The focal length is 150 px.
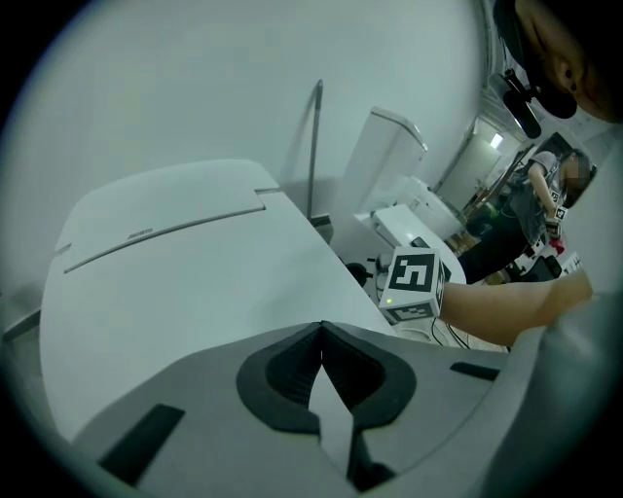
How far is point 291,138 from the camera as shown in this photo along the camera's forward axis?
1.690 feet

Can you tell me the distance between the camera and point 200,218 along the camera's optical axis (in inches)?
6.94

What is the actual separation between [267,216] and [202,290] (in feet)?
0.46

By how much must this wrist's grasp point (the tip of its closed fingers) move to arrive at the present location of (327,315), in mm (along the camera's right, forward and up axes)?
(5, 50, -22)

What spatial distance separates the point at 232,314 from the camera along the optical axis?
0.13 m

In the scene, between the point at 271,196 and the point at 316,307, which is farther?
the point at 271,196

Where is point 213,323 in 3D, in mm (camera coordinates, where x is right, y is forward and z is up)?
(-100, 118, -72)

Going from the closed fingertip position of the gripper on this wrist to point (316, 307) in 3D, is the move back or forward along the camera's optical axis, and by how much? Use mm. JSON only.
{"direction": "forward", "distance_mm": 52}

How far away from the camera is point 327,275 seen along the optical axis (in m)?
0.19

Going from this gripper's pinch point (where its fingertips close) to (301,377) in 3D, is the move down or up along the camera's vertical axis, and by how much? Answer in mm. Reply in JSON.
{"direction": "down", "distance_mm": 28}

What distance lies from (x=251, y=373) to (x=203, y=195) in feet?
0.88

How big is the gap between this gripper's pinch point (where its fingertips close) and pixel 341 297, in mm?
72

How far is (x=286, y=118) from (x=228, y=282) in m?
0.61

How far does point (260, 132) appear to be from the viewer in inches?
16.99

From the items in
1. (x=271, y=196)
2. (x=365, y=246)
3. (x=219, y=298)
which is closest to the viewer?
(x=219, y=298)

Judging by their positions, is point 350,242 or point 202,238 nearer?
point 202,238

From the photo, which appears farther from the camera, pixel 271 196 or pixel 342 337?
pixel 271 196

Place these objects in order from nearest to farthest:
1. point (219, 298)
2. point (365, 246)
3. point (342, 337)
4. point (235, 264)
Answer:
point (342, 337), point (219, 298), point (235, 264), point (365, 246)

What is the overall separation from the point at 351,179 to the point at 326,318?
1.608 feet

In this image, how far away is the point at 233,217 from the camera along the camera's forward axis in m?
0.20

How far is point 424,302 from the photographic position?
5.09 inches

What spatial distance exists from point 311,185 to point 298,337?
26.54 inches

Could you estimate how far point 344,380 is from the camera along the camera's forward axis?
7.6 cm

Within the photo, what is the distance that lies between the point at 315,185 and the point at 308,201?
0.497 feet

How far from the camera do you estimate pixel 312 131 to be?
499 mm

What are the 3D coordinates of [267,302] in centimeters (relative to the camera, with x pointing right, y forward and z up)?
(-5.3, 14.9, -5.6)

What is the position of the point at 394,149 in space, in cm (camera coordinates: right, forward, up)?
(24.0, 37.1, 31.1)
